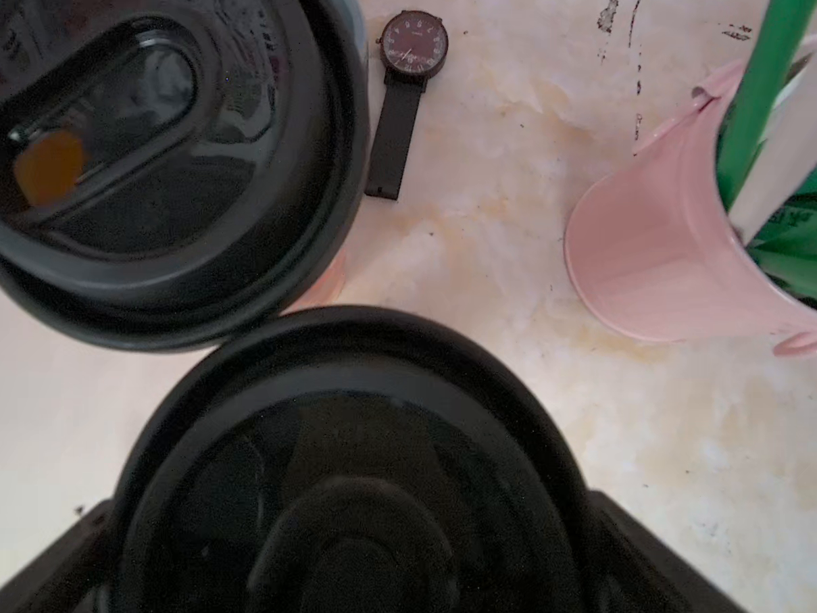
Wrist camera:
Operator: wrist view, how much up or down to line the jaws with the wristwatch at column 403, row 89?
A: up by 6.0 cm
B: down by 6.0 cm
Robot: A
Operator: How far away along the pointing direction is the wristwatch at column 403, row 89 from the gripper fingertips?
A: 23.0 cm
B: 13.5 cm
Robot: A
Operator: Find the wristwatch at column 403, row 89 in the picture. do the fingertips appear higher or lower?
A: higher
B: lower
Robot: B
